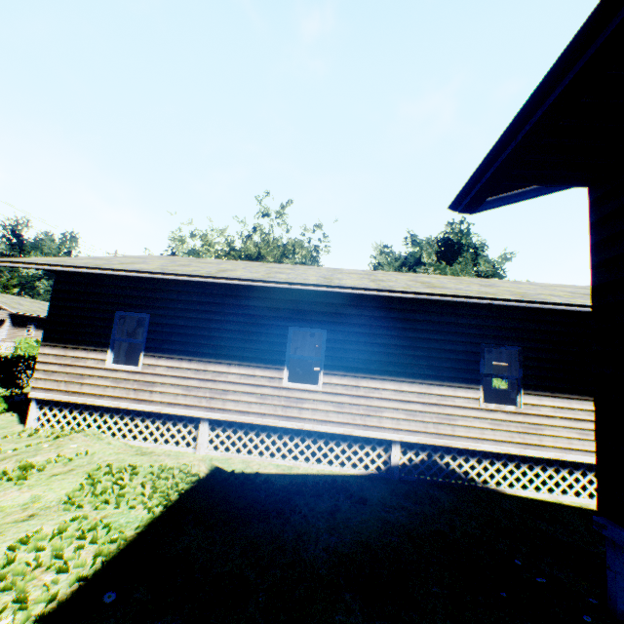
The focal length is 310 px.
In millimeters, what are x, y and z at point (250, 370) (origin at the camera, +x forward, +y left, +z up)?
(8391, 1665, -1560)

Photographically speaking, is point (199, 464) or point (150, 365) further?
point (150, 365)

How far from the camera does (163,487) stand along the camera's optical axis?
4316 millimetres

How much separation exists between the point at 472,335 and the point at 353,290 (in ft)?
11.5

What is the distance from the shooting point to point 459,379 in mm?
7957

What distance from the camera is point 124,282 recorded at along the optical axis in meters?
9.03

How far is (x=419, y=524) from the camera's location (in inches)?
161

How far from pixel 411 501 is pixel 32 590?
20.4ft

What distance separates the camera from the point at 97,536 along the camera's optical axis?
3.13 meters

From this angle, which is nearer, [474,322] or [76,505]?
[76,505]

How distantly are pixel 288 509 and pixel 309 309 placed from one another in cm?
514

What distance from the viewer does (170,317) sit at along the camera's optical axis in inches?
345

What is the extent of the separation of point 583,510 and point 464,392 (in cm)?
338

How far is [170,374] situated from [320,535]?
6399mm

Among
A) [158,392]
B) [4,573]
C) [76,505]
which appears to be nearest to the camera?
[4,573]

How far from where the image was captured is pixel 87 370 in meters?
8.73

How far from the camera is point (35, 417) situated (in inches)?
344

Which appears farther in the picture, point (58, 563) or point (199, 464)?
point (199, 464)

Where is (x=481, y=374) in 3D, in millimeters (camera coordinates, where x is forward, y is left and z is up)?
(7922, -4295, -1597)

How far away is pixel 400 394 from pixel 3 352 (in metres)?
44.0

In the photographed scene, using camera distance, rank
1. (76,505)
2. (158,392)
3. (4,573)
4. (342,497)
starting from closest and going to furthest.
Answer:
1. (4,573)
2. (76,505)
3. (342,497)
4. (158,392)

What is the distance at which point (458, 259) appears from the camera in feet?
253

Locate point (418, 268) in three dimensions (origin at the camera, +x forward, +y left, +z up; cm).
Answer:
(7494, -2564, 1042)
